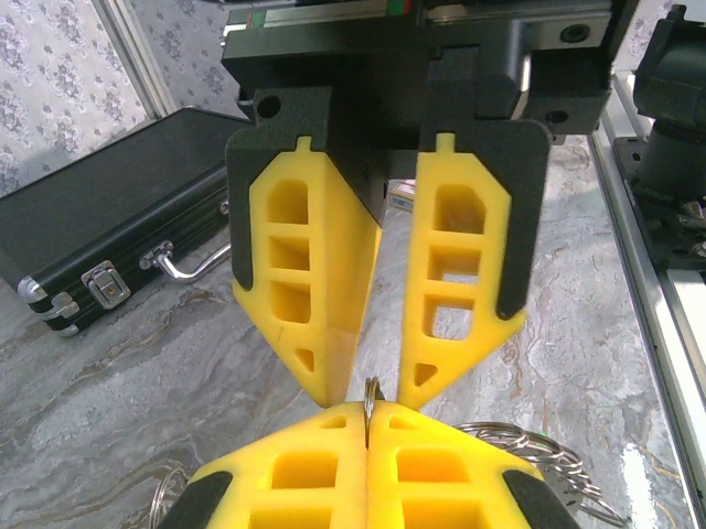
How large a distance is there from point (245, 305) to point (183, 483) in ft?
0.71

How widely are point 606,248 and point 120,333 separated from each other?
0.42 meters

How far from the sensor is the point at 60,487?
0.896 ft

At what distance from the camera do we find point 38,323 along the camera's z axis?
396 mm

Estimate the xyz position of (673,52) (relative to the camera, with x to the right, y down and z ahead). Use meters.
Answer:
(0.221, -0.150, 0.301)

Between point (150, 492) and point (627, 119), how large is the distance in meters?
0.59

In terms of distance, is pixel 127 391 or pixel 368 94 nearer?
pixel 368 94

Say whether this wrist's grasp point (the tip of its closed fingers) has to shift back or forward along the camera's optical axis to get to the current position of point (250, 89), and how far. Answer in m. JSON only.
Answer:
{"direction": "forward", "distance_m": 0.018}

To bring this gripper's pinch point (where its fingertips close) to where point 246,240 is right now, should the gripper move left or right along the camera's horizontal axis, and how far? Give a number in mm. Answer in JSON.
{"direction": "left", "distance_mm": 28}

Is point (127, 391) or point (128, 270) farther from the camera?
point (128, 270)

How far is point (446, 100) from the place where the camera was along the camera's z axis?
88mm

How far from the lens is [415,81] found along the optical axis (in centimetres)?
10.0

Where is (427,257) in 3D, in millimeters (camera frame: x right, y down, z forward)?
(15, -2, 92)

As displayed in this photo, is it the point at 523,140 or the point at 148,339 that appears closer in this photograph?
the point at 523,140

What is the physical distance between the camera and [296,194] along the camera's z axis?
104 mm

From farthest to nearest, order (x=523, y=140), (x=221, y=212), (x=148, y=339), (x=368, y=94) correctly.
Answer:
(x=221, y=212)
(x=148, y=339)
(x=368, y=94)
(x=523, y=140)

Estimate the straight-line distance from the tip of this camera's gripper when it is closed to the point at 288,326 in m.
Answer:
0.03

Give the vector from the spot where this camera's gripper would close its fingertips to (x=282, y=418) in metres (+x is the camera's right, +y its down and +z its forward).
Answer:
(-0.051, 0.067, 0.194)

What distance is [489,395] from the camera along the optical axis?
0.28 meters

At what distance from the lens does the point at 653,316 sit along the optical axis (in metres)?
0.30

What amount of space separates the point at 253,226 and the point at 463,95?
0.181 ft

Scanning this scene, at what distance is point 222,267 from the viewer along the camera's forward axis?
0.42 meters

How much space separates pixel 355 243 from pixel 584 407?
216 millimetres

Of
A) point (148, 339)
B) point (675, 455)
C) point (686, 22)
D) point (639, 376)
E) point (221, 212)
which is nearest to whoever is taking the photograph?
point (675, 455)

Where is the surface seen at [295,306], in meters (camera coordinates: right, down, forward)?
(-0.016, 0.011, 0.111)

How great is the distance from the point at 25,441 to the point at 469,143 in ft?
1.21

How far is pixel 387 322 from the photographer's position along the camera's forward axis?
334 millimetres
